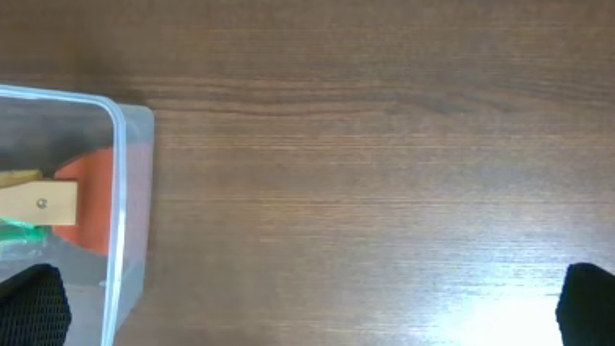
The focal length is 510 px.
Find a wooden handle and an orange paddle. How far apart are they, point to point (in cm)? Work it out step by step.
Wooden handle: at (35, 202), depth ≈ 38.6 cm
Orange paddle: at (92, 167), depth ≈ 39.9 cm
Offset in the image plane ≈ 4.5 cm
Depth offset = 39.9 - 38.6 = 1.3 cm
Straight-line distance = sqrt(offset in the image plane^2 + depth offset^2) = sqrt(4.5^2 + 1.3^2) = 4.7 cm
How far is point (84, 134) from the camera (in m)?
0.423
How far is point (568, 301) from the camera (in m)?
0.091
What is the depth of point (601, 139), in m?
0.412
